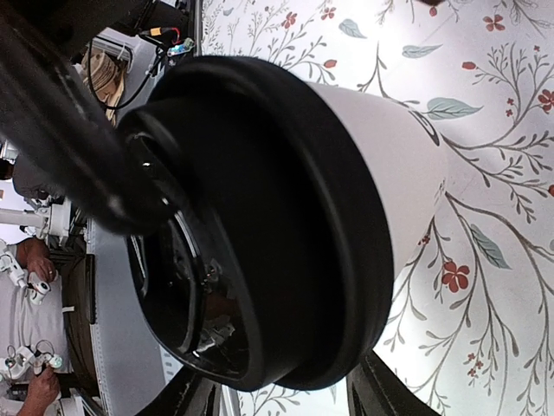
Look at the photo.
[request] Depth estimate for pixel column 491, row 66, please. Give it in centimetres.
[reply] 12.0
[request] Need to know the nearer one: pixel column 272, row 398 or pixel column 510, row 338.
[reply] pixel column 510, row 338
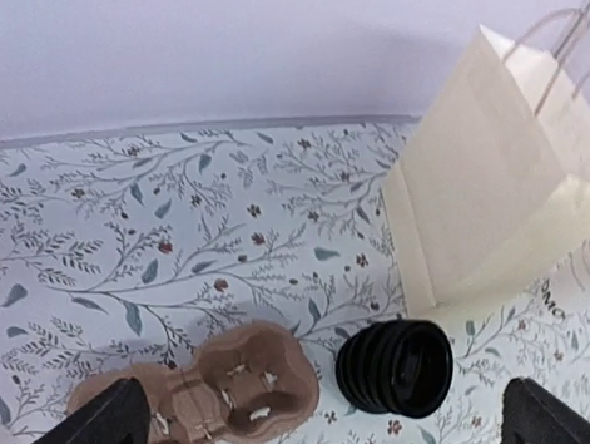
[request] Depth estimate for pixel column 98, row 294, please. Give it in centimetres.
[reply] 40.1
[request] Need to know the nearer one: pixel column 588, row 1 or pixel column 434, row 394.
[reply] pixel column 434, row 394
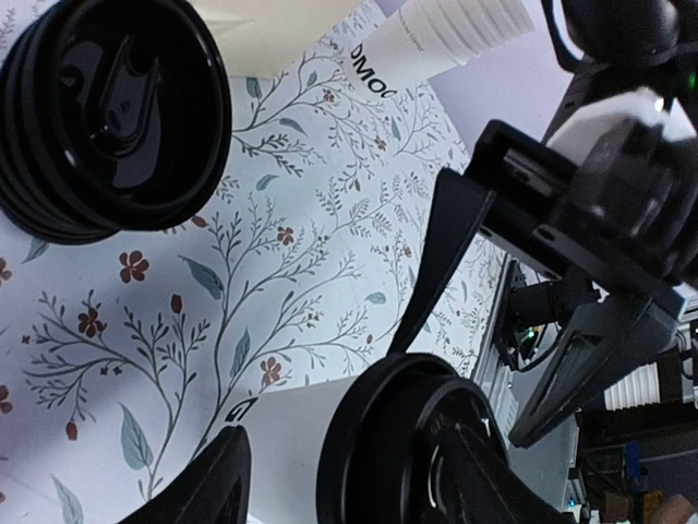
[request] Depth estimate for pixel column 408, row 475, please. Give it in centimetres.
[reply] 8.6
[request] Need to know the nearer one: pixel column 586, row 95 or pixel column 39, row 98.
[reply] pixel column 39, row 98
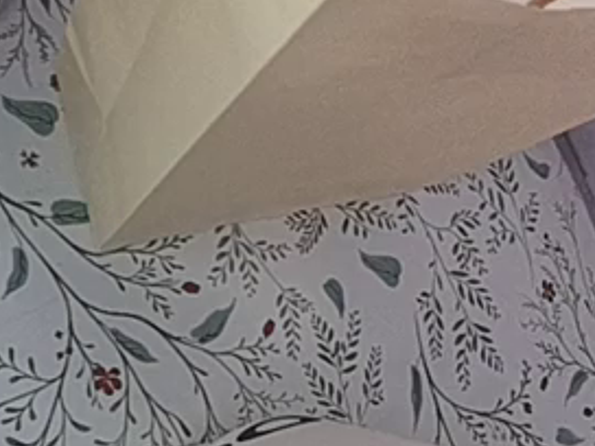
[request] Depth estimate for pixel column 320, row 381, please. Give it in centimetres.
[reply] 42.4
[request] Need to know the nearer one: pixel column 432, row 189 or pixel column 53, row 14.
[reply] pixel column 53, row 14
